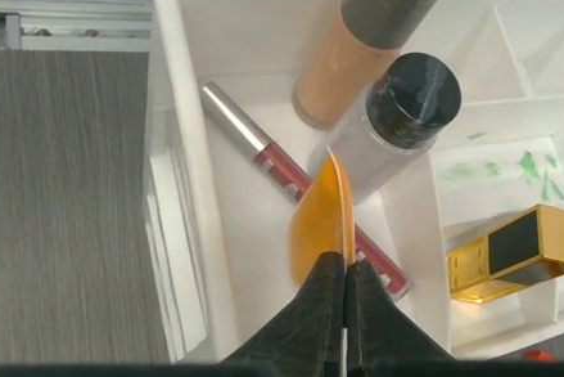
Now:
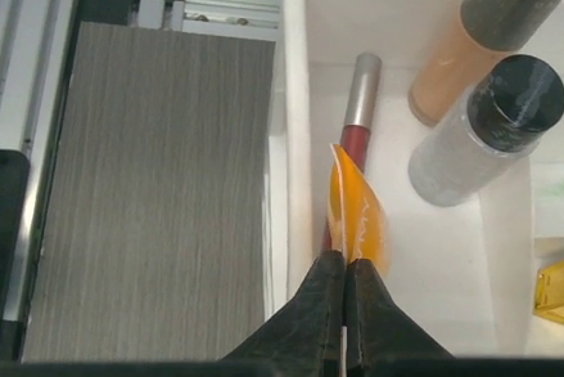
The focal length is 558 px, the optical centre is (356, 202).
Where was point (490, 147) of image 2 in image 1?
[393, 145]
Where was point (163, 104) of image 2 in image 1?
[13, 133]
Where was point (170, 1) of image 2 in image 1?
[1, 16]
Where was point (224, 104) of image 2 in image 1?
[85, 125]
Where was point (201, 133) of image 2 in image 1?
[63, 159]
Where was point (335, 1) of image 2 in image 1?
[213, 11]
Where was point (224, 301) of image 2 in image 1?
[119, 337]
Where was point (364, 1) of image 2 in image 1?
[242, 8]
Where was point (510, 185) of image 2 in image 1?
[413, 179]
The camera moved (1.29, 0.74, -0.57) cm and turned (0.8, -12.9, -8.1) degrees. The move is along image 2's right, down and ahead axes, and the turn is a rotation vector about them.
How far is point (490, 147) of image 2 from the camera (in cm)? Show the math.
Same point in image 1: (393, 145)
Lens distortion: small
Corrected for the turn = (393, 145) rotated by (-0.8, 12.9, 8.1) degrees = (530, 166)
Disparity in x = 530 - 490 = 40 px
Pixels from centre = 530 - 356 = 174 px
Depth = (focal length · move right - pixels from centre · move ahead) / disparity = (558 · 1.29 - 174 · (-0.57)) / 40 = (719.82 - (-99.18)) / 40 = 819 / 40 = 20.5 cm
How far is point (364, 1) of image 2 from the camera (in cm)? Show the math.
Same point in image 1: (242, 8)
Lens distortion: small
Corrected for the turn = (242, 8) rotated by (-0.8, 12.9, 8.1) degrees = (396, 14)
Disparity in x = 396 - 364 = 32 px
Pixels from centre = 396 - 356 = 40 px
Depth = (focal length · move right - pixels from centre · move ahead) / disparity = (558 · 1.29 - 40 · (-0.57)) / 32 = (719.82 - (-22.8)) / 32 = 742.62 / 32 = 23.2 cm
